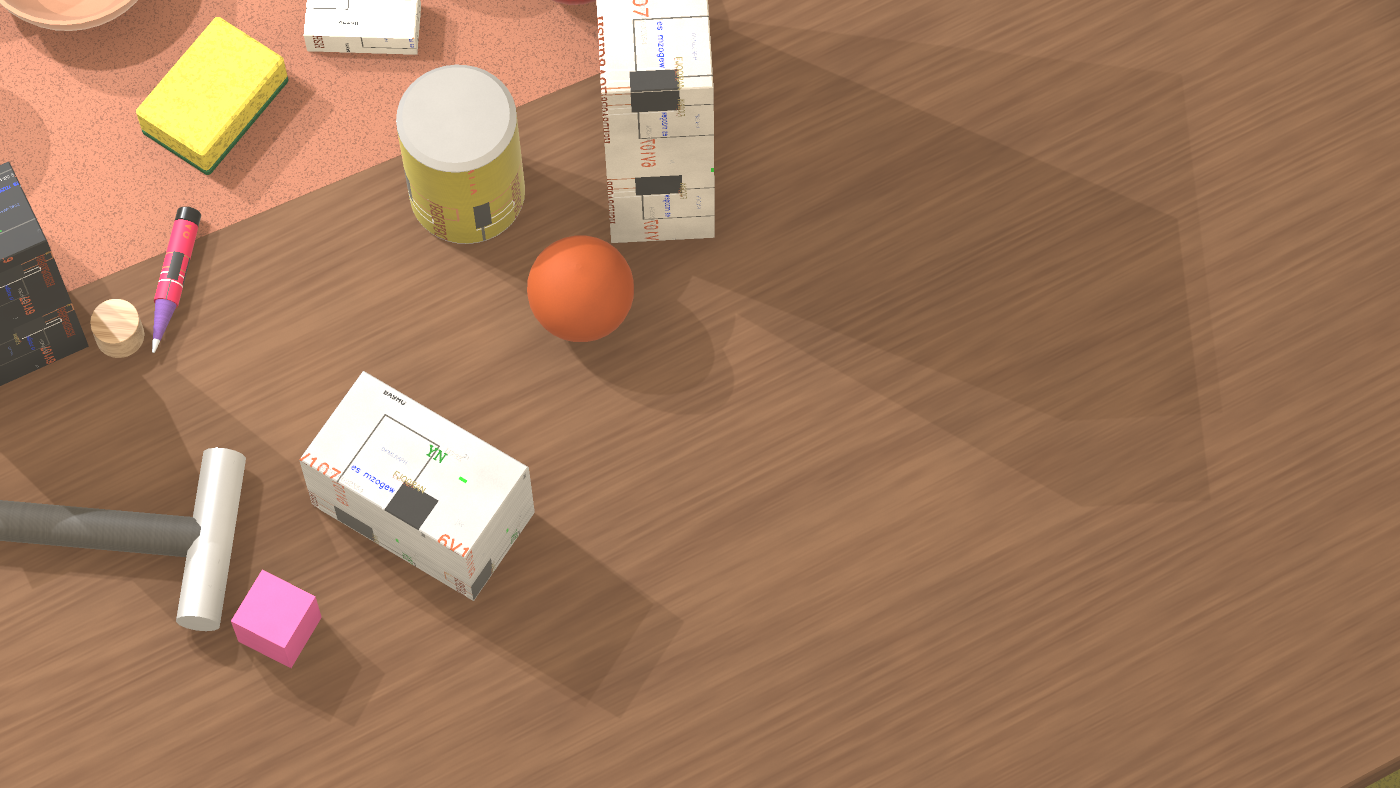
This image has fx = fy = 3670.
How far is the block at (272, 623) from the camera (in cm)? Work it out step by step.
Actual size ≈ 4.5 cm
Edges: (257, 650), (295, 586)
Size in the image = √((295 - 257)² + (650 - 586)²) = 74 px
Distance = focal length × actual size / size in the image = 3670 × 4.5 / 74 = 223.2 cm
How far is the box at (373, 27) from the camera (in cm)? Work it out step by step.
Actual size ≈ 7.4 cm
Edges: (304, 27), (418, 27)
Size in the image = 418 - 304 = 114 px
Distance = focal length × actual size / size in the image = 3670 × 7.4 / 114 = 238.2 cm
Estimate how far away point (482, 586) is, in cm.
224.3
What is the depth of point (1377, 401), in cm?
229.0
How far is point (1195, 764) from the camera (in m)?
2.20
